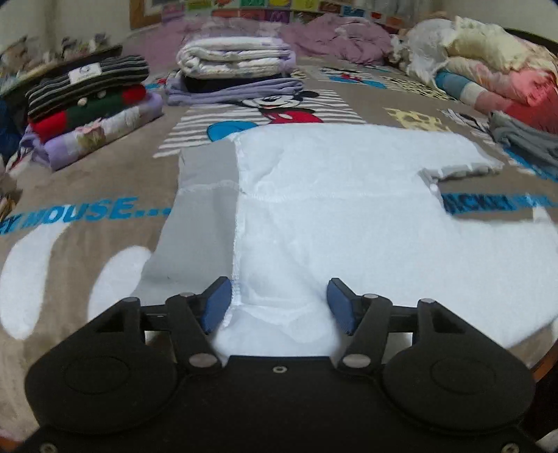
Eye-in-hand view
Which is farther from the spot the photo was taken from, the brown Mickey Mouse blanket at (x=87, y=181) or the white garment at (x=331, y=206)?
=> The brown Mickey Mouse blanket.
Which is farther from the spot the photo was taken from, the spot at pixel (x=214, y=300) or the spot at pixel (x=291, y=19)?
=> The spot at pixel (x=291, y=19).
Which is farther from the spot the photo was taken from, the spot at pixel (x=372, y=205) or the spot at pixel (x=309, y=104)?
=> The spot at pixel (x=309, y=104).
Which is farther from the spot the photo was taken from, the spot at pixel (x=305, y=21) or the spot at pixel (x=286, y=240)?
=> The spot at pixel (x=305, y=21).
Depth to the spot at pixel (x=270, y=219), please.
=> 17.3cm.
